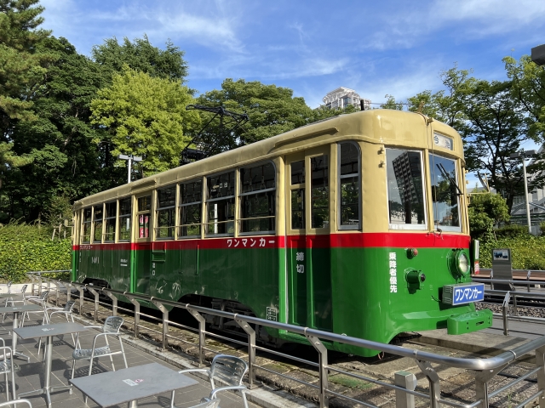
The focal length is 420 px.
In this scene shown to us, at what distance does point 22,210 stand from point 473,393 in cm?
3385

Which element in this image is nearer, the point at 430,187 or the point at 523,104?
the point at 430,187

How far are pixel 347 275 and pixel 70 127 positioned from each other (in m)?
29.1

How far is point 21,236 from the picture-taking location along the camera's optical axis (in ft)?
69.9

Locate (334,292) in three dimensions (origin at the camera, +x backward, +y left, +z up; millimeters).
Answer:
(-5086, -747, -1077)

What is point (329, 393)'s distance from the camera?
397 centimetres

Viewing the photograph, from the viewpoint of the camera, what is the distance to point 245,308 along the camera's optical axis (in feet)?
22.2

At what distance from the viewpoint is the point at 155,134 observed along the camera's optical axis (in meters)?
25.3

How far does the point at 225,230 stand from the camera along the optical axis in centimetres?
688

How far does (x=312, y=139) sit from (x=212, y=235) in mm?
2549

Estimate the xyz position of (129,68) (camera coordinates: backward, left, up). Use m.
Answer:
(-29.08, 9.87, 9.40)

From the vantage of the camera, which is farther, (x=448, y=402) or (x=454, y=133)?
(x=454, y=133)

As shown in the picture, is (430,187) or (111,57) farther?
(111,57)

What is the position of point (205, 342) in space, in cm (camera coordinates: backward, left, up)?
(-698, 111, -230)

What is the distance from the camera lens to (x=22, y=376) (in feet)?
18.9

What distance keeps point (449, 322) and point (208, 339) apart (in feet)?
13.4

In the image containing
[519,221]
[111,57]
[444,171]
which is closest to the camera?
[444,171]

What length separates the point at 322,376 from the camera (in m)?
4.03

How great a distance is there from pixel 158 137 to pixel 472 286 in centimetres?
2290

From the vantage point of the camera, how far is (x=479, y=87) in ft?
88.9

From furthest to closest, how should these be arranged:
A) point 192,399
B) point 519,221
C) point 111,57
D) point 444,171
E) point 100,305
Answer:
point 519,221 → point 111,57 → point 100,305 → point 444,171 → point 192,399

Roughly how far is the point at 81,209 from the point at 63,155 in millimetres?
17159

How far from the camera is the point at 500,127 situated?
27.9 meters
